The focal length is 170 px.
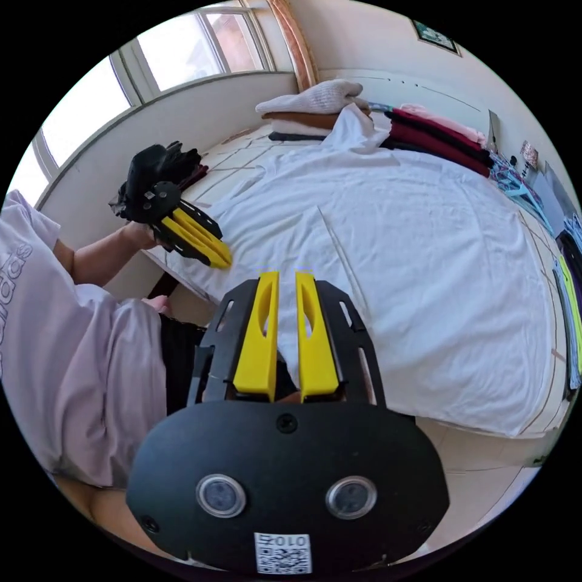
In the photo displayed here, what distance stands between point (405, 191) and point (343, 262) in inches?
9.24

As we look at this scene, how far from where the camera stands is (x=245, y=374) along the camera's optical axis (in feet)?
0.207

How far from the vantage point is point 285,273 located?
0.228 metres

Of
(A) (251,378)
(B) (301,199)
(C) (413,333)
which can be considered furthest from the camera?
(B) (301,199)

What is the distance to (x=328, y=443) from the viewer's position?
1.56 inches

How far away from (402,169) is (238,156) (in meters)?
0.619

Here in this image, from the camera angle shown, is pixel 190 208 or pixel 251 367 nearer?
pixel 251 367

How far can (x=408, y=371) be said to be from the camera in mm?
163

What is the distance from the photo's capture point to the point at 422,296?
17.3 centimetres

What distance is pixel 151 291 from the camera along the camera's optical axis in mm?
1065

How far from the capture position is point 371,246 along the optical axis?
0.214 m

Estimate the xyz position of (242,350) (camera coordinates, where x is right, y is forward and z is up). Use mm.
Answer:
(-22, 71, -24)

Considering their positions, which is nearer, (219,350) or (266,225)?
(219,350)

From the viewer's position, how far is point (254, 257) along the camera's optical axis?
0.250m

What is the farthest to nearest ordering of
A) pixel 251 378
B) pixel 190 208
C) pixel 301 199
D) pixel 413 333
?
1. pixel 301 199
2. pixel 190 208
3. pixel 413 333
4. pixel 251 378

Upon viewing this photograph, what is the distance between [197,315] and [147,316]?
0.919 metres

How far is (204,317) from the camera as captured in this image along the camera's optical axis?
41.56 inches

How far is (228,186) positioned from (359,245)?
1.317 feet

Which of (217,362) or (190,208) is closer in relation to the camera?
(217,362)

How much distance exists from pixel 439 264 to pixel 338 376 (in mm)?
231

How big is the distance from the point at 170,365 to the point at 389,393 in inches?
12.68

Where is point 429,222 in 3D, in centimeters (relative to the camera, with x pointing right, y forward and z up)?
(22.9, 21.0, 12.3)

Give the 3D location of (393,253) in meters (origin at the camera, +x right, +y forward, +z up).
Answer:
(0.139, 0.203, 0.059)
